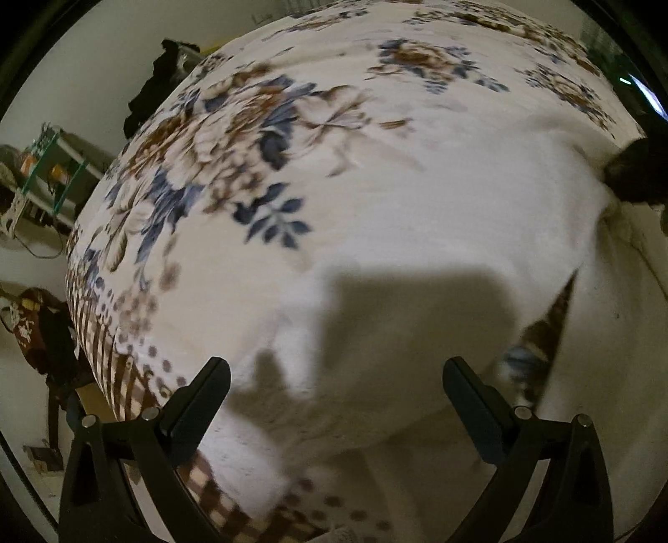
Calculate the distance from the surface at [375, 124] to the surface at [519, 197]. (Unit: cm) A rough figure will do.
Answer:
15
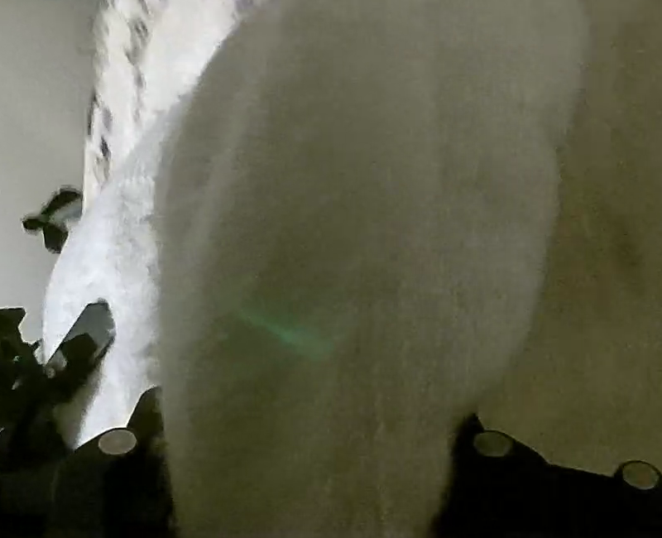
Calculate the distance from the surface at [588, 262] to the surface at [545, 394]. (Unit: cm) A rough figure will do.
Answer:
4
